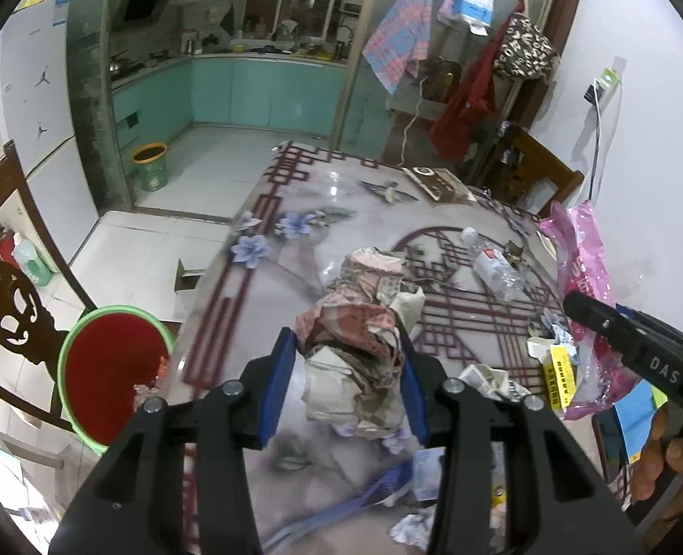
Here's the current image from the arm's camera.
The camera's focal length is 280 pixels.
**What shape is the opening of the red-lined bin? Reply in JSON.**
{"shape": "round"}

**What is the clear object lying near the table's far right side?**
It is a plastic bottle.

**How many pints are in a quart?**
Two pints

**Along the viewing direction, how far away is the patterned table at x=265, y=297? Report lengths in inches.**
13.8

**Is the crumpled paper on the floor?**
No, the gripper is holding it above the table.

